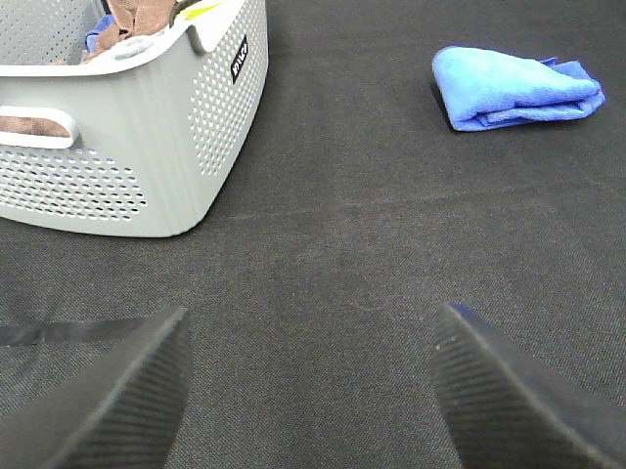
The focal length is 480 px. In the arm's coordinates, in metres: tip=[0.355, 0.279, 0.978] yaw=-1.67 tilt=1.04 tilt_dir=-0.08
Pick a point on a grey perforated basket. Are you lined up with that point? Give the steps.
Grey perforated basket: at (147, 147)
Where the gripper would land if it went straight down: below the picture
Offset right in the picture ≈ -0.123 m
Offset up in the picture ≈ 0.213 m
Picture right, in the arm's axes = (cos(yaw), sin(yaw)) = (cos(-1.67), sin(-1.67)) = (-0.099, -0.995)
Picture up, in the arm's axes = (-sin(yaw), cos(yaw)) = (0.995, -0.099)
Move = offset right × picture right + offset up × picture up = -0.123 × (-0.099, -0.995) + 0.213 × (0.995, -0.099) = (0.224, 0.101) m
Target = tip + move = (0.355, 0.279) + (0.224, 0.101) = (0.579, 0.380) m
Length of the move = √(0.224² + 0.101²) = 0.246 m
Lined up (within 0.02 m)? 0.246 ≥ 0.02, so no
